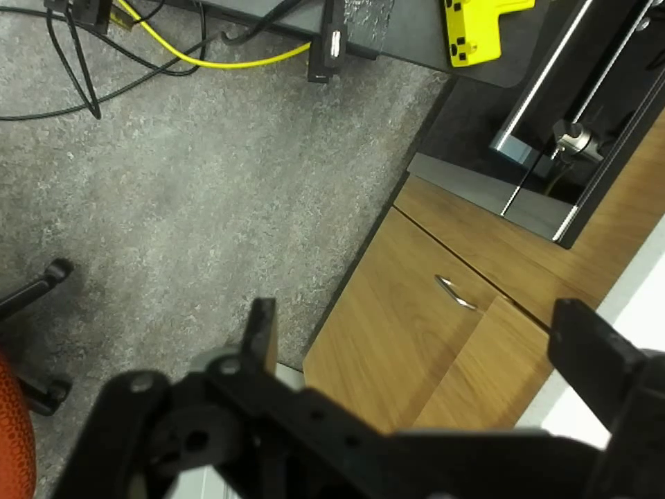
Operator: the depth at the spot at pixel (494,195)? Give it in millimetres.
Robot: ~736 mm
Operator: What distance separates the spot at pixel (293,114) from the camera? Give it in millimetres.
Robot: ~1221 mm
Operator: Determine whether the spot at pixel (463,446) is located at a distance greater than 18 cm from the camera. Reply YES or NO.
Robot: NO
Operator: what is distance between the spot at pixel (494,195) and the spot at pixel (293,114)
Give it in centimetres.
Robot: ~63.4 cm
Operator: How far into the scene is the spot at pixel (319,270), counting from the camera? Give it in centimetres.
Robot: ~133.8 cm
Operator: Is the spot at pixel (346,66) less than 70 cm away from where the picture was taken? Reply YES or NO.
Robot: NO
